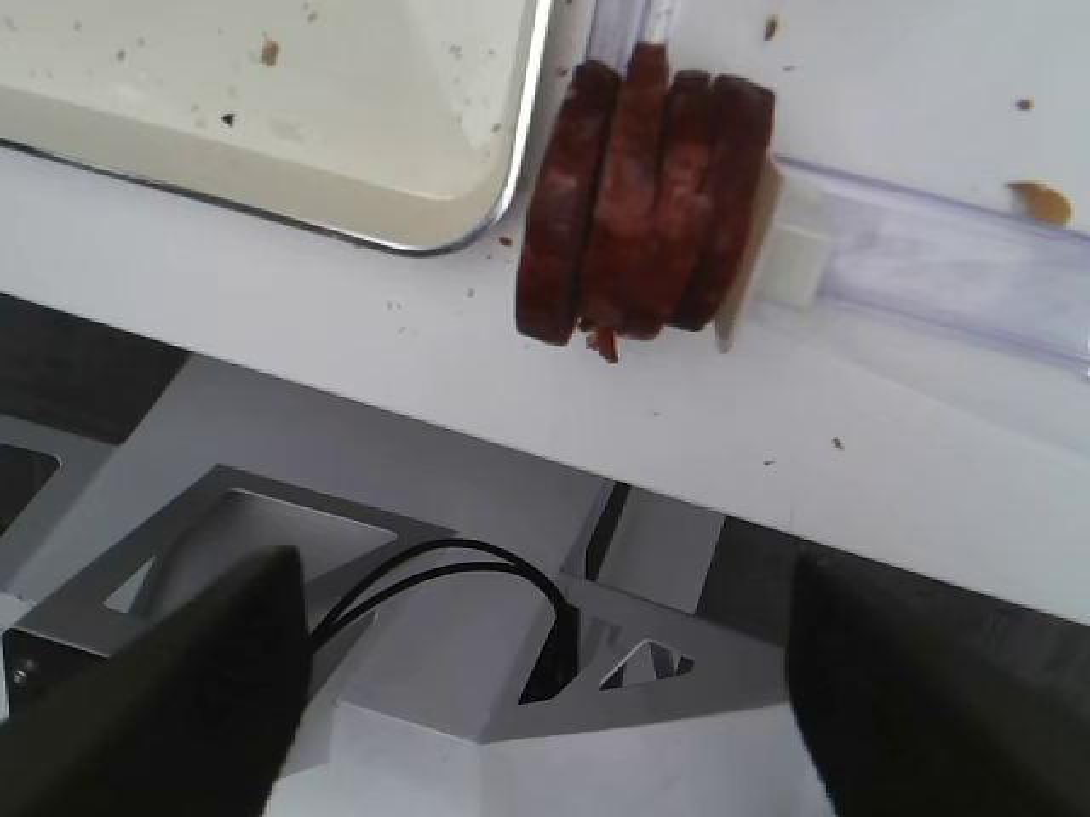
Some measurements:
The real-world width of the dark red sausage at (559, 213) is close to 1.2 centimetres.
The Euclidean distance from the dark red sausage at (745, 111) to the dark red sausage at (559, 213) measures 4.5 centimetres.
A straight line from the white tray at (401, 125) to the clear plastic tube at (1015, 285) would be 16.8 centimetres long.
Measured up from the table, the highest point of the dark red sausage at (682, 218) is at 6.2 centimetres.
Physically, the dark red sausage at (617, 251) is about 6.1 centimetres in length.
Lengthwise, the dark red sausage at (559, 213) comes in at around 5.8 centimetres.
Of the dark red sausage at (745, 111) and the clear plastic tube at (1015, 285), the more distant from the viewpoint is the clear plastic tube.
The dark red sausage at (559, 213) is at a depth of 16.4 centimetres.
